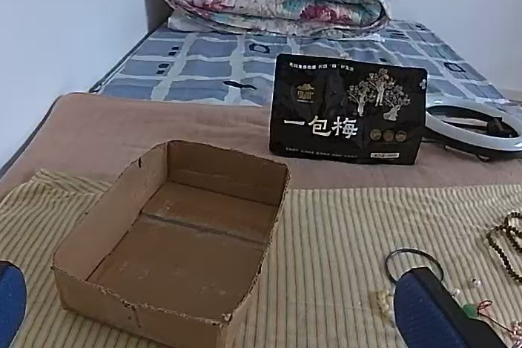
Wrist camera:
Operator: In this wrist-camera shot, is the cardboard box near (x=164, y=259) to the right or the left of the black pouch near (x=353, y=111)?
[a] right [b] left
Robot: b
Operator: With the gripper camera view in mind, would the cardboard box near (x=164, y=259) be narrower than 30 centimetres?
[a] Yes [b] No
Robot: a
Operator: Image-space vertical direction of the cardboard box near (x=164, y=259) relative to the black pouch near (x=353, y=111): up or down?
[a] up [b] down
Robot: b
Operator: Please say whether the black pouch near (x=353, y=111) is narrow enough for gripper fingers that open to 7 centimetres.
[a] No [b] Yes
Robot: a
